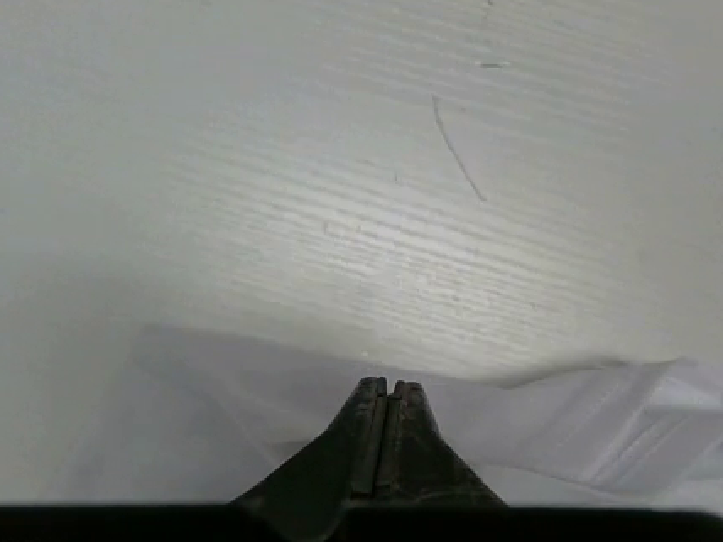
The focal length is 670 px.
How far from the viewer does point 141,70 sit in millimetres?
227

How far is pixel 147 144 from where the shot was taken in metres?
0.23

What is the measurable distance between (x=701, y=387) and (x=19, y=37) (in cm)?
26.0

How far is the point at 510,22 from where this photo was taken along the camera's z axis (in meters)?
0.23

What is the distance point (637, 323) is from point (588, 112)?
7.7cm

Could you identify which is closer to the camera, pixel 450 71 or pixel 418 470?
pixel 418 470

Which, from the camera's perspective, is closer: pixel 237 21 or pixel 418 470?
pixel 418 470

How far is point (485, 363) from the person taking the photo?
0.744 feet

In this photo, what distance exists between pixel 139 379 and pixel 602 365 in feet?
0.52

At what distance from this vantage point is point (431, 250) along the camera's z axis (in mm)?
228

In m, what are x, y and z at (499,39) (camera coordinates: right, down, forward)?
(0.048, -0.080, 0.234)

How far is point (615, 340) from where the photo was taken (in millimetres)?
230

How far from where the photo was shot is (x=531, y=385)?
0.23 m

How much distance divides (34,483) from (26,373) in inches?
1.40

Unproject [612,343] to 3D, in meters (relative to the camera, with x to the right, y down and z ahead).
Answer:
(0.090, 0.026, 0.230)

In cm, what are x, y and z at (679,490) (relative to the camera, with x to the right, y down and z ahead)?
(11.6, 8.0, 22.7)

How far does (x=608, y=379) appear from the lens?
22.7 centimetres

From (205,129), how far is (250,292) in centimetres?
5.6

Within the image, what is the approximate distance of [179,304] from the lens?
223 millimetres

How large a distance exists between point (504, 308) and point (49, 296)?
150 millimetres
